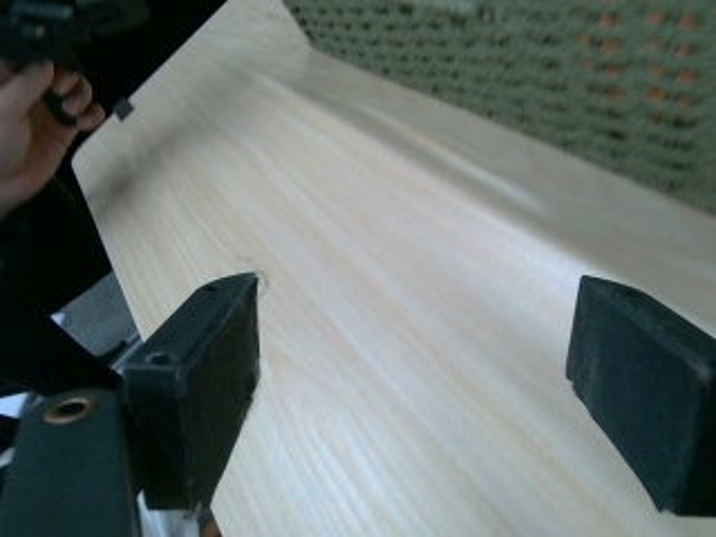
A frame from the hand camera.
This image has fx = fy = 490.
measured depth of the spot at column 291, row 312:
28.2 centimeters
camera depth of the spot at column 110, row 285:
172.1 centimeters
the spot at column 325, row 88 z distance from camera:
38.0 centimeters
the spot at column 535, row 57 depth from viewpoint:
20.3 centimeters
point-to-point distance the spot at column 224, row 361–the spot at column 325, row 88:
33.7 centimeters
